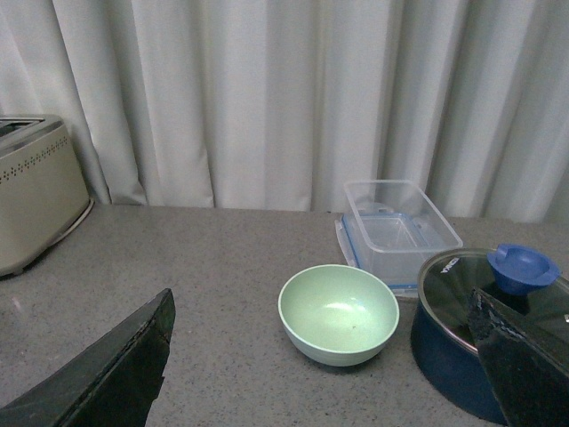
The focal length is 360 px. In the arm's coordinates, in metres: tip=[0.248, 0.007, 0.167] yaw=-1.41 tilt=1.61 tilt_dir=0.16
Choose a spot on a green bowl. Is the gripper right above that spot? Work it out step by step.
Green bowl: pixel (338, 311)
Where the gripper would land: below the picture
Error right in the picture ~ 0.051 m
Error up in the picture ~ 0.259 m
Picture right, in the arm's axes = (cos(yaw), sin(yaw)) = (cos(-1.41), sin(-1.41)) = (0.160, -0.987)
Picture up, in the arm's axes = (-sin(yaw), cos(yaw)) = (0.987, 0.160)
Move = error right * picture right + error up * picture up = 0.051 * (0.160, -0.987) + 0.259 * (0.987, 0.160) = (0.264, -0.009) m
Goal = tip + move = (0.248, 0.007) + (0.264, -0.009) = (0.512, -0.002) m
Distance to move = sqrt(0.264**2 + (-0.009)**2) = 0.264 m
Lined up (within 0.02 m)? 0.264 >= 0.02, so no
